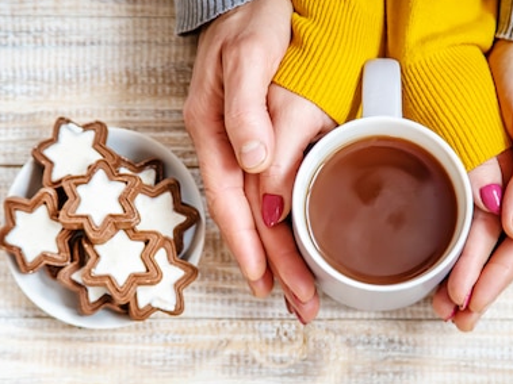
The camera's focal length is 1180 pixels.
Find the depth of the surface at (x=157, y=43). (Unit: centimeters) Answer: 67.5 cm
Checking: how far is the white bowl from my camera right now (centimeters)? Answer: 63.7 cm
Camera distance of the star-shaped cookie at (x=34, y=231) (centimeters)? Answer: 61.9 cm
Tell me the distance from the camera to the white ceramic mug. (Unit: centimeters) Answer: 55.4 cm
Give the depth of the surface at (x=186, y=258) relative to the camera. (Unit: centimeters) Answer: 63.8 cm
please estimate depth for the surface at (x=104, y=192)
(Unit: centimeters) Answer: 61.3 cm
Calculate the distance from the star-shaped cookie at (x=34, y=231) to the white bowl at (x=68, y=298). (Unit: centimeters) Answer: 4.3 cm
